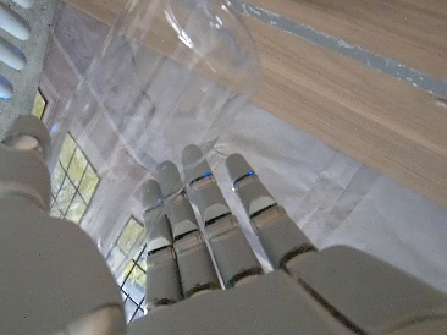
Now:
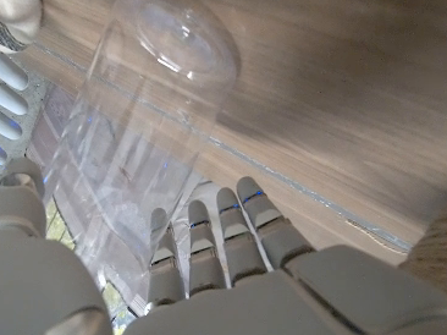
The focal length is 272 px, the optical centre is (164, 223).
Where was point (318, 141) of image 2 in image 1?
out of view
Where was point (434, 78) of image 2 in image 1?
out of view
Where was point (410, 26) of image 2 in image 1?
out of view
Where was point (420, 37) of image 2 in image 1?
out of view
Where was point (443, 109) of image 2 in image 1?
out of view
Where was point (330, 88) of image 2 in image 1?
out of view
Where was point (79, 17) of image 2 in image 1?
out of view
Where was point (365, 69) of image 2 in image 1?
out of view
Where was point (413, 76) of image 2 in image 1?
out of view
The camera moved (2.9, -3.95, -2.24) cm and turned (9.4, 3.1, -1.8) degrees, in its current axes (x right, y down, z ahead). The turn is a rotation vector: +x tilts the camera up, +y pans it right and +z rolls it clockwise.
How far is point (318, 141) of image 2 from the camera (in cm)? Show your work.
Same point in image 1: out of view, so can't triangulate
Estimated depth ≈ 15.5 cm
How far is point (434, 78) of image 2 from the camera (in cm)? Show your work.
Same point in image 1: out of view, so can't triangulate
Estimated depth ≈ 8.2 cm
